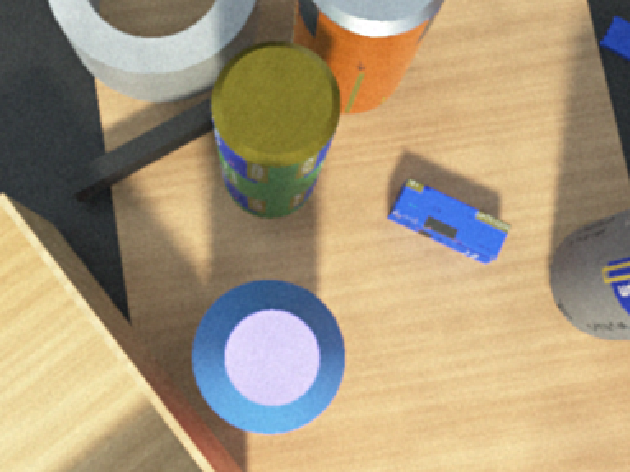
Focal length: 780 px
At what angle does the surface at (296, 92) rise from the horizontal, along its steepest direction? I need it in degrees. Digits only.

0

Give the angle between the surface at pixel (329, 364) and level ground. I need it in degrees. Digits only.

65

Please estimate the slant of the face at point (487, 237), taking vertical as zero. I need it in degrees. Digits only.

90

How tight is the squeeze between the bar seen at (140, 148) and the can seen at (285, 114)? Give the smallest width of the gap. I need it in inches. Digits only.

0.5

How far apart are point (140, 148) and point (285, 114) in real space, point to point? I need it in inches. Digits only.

5.4

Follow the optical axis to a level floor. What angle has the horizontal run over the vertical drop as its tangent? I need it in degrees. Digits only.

9

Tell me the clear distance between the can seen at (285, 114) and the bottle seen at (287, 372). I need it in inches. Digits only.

1.8

